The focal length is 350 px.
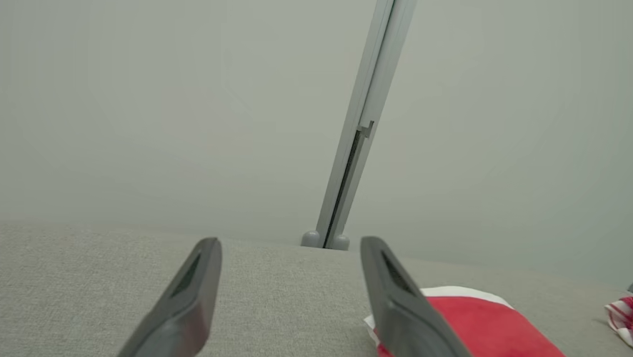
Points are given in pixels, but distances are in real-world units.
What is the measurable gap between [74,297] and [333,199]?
1.895ft

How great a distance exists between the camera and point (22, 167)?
624 millimetres

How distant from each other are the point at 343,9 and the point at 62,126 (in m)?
0.543

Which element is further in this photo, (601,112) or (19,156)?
(601,112)

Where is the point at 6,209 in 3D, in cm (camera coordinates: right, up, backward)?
(-60.8, -5.8, -64.1)

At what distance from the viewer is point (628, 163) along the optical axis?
90.6 cm

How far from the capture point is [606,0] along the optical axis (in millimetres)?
749

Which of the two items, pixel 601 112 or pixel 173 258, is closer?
pixel 173 258

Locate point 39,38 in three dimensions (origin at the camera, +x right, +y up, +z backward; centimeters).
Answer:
(-45.2, 23.0, -56.7)

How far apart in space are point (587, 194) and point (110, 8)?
3.691 ft

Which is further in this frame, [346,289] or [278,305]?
[346,289]

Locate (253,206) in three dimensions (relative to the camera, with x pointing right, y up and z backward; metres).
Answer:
(-0.137, -0.061, -0.750)

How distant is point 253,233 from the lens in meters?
0.769

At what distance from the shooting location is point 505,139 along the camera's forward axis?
81.6 cm

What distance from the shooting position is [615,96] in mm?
832

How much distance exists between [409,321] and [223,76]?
0.643 metres

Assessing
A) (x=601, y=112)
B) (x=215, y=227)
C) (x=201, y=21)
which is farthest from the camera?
(x=601, y=112)

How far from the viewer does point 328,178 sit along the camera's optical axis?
76.6 centimetres

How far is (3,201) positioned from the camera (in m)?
0.636

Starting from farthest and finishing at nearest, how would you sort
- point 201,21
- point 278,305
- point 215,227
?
point 215,227 → point 201,21 → point 278,305

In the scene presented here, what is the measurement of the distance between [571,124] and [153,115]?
2.947 ft

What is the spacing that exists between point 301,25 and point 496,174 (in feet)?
1.804

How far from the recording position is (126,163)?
2.175 feet
